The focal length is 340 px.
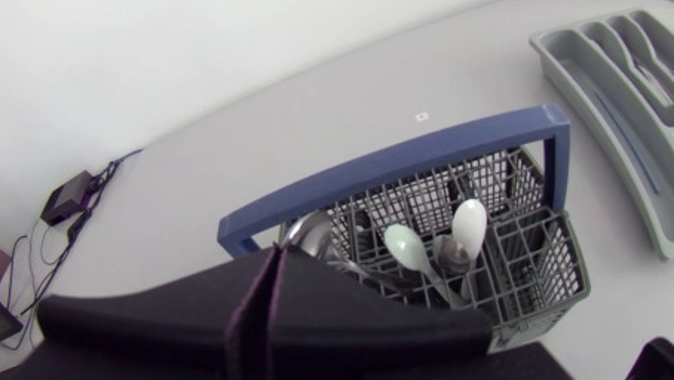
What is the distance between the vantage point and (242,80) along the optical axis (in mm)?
704

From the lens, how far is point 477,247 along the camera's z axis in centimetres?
17.9

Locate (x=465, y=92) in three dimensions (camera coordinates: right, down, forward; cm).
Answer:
(19.9, -14.3, 47.2)

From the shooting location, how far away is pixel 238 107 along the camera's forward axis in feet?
2.344

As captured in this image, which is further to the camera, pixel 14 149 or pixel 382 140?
pixel 14 149

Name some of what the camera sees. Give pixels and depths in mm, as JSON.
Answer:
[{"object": "blue handle", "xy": [397, 166], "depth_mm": 156}]

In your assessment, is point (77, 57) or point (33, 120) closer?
point (77, 57)

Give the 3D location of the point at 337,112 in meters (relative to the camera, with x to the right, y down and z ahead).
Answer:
(0.003, -0.132, 0.562)

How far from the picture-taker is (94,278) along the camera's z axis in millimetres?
551

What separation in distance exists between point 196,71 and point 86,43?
284mm

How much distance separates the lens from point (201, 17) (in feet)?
1.884

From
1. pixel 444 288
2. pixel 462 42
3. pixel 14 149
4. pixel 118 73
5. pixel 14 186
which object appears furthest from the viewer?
pixel 14 186

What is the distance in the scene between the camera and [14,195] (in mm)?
898

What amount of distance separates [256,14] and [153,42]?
237 mm

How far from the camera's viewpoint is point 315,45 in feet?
2.167

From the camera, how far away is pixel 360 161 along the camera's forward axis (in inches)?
6.50

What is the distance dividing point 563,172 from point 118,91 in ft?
2.832

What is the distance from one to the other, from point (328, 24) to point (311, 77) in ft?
0.391
